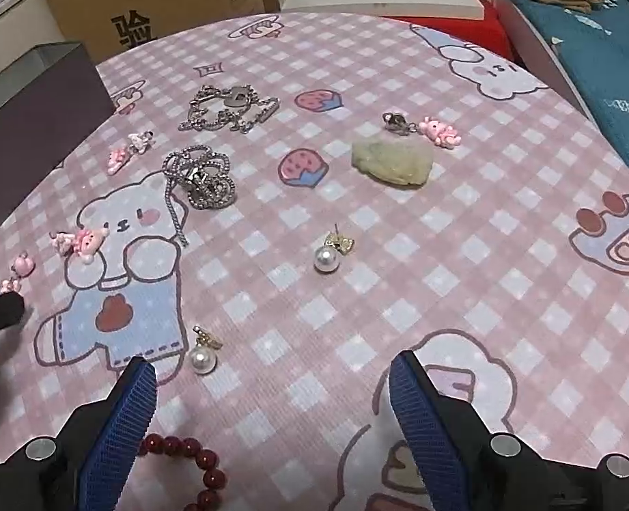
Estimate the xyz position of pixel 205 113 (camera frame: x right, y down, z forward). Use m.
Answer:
(-0.074, -0.099, 0.274)

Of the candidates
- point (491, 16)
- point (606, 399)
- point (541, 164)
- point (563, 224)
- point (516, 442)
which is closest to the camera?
point (516, 442)

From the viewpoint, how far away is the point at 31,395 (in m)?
0.16

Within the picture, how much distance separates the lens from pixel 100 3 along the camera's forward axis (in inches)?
30.29

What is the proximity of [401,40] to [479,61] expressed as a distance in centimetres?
6.7

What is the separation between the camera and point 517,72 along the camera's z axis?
26.6cm

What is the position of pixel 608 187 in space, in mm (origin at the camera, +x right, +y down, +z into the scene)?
(167, -38, 193)

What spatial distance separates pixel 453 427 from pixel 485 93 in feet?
0.78

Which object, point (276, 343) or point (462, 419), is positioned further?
point (276, 343)

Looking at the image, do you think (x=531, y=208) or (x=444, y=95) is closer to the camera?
(x=531, y=208)

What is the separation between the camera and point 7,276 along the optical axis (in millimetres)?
208

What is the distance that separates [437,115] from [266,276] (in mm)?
147

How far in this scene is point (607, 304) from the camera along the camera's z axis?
0.508 feet

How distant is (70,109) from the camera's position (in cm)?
26.1

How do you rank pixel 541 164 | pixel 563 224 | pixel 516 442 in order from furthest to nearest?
1. pixel 541 164
2. pixel 563 224
3. pixel 516 442

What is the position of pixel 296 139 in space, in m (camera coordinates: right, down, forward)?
(-0.010, -0.068, 0.242)

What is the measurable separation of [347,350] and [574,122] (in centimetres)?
21.1

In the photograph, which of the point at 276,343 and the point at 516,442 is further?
the point at 276,343

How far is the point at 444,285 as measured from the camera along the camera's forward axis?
0.17 meters

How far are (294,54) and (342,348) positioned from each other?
0.813 feet

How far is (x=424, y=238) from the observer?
0.619ft

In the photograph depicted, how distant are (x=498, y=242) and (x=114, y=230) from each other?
19.9 centimetres

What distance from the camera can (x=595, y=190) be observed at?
0.19m
